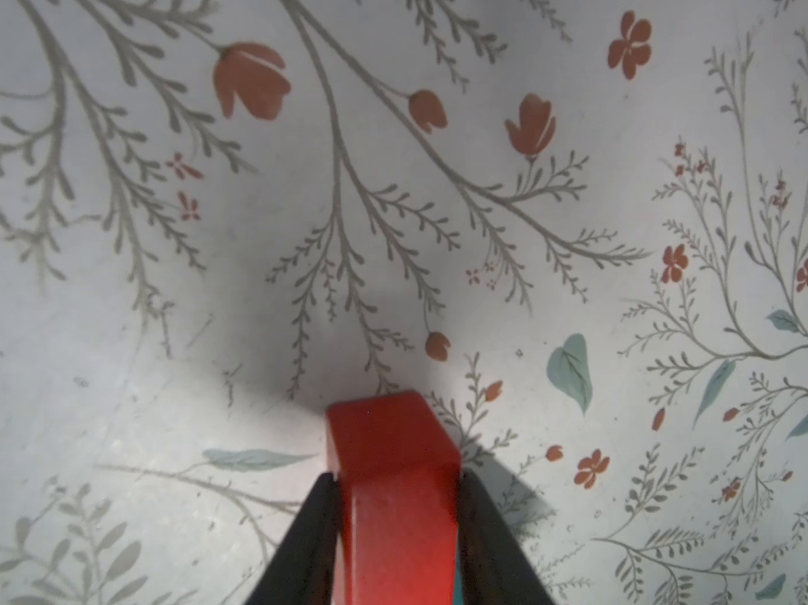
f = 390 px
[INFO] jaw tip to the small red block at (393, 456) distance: 12 mm.
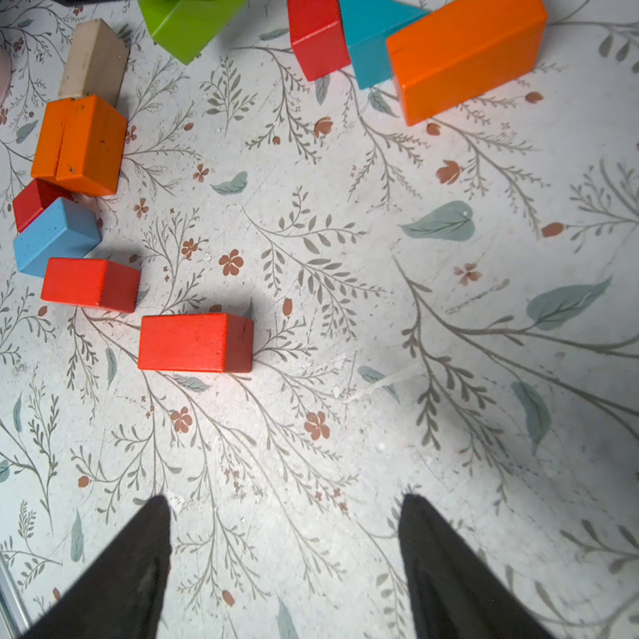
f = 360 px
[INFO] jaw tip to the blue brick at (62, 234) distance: 247 mm.
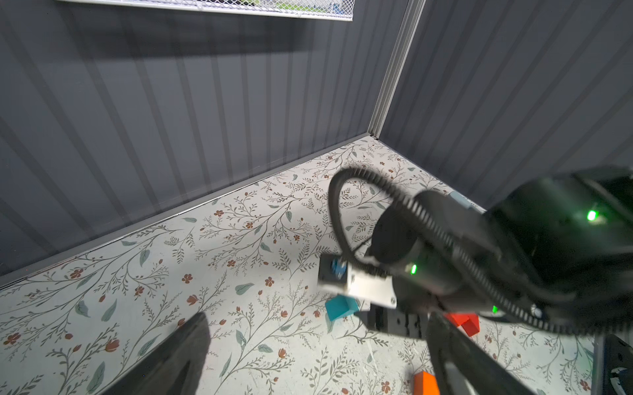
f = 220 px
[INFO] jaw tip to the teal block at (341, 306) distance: 314 mm.
